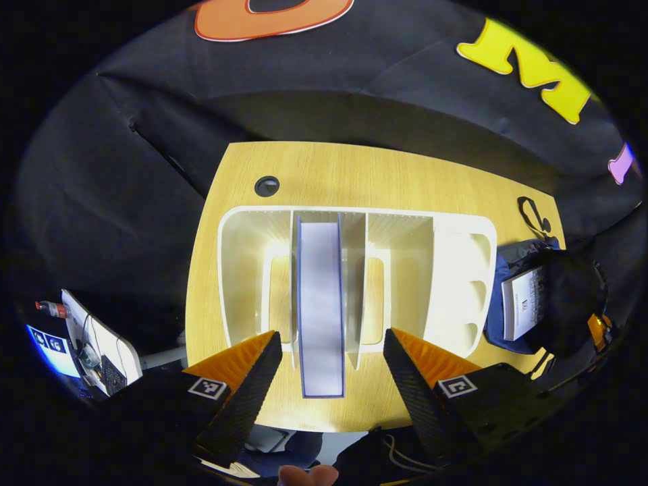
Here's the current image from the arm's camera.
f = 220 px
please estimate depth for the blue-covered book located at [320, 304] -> 14 cm
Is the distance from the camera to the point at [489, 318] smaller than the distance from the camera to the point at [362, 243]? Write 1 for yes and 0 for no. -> 0
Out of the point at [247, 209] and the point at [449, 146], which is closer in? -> The point at [247, 209]
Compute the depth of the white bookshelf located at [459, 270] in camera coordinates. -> 21 cm
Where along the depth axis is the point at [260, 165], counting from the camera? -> 44 cm
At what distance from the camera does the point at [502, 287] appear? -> 33 cm
